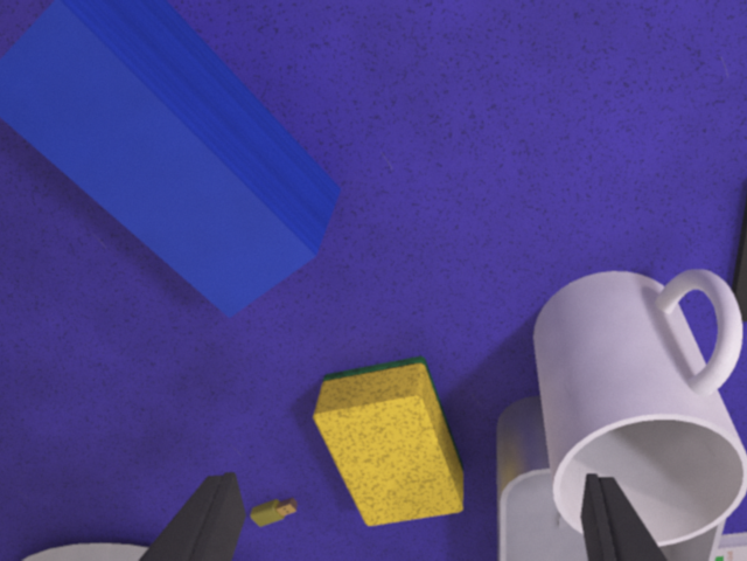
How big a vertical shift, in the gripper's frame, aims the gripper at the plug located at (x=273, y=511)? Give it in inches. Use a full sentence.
The up/down move of the end effector in its own frame that lines it up with the plug located at (x=273, y=511) is 11.0 in down.
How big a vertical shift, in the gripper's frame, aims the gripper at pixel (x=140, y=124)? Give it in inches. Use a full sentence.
The up/down move of the end effector in its own frame that lines it up with pixel (x=140, y=124) is 0.7 in up.
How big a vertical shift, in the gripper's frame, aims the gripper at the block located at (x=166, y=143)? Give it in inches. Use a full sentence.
The up/down move of the end effector in its own frame that lines it up with the block located at (x=166, y=143) is 0.4 in up.
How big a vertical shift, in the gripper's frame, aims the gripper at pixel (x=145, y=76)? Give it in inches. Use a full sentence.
The up/down move of the end effector in its own frame that lines it up with pixel (x=145, y=76) is 1.4 in up.
